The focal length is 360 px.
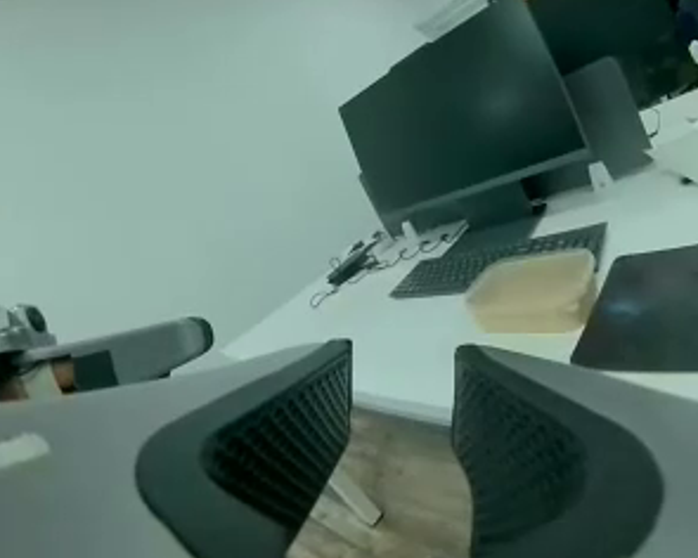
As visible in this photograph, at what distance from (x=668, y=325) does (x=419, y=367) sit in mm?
303

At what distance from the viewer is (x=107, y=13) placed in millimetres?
1474

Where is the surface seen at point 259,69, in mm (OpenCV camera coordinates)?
(-605, -1256, 1959)

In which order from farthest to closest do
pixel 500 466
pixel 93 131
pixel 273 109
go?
1. pixel 273 109
2. pixel 93 131
3. pixel 500 466

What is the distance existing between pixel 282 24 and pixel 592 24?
2.214 meters

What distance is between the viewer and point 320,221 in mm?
2100

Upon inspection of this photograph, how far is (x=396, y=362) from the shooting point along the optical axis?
525 mm

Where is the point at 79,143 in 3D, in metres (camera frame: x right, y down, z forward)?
(-1.296, -0.547, 1.442)

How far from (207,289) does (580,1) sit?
183.0 centimetres

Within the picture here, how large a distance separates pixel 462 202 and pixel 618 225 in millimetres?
374

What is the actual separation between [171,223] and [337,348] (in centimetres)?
179.8

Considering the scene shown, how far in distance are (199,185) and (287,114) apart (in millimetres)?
715

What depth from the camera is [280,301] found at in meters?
1.932

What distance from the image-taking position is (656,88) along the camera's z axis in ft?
1.762

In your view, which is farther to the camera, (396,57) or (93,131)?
(396,57)

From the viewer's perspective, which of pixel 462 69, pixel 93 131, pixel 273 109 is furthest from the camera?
pixel 273 109

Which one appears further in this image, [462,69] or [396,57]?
[396,57]

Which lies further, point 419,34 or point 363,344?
point 419,34

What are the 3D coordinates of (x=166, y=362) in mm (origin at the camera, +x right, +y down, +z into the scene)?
(-100, 49, 199)

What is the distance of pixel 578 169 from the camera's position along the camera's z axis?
627 millimetres

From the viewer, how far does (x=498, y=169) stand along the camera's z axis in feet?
1.961

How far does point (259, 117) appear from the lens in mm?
1944

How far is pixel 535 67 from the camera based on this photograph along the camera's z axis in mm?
455
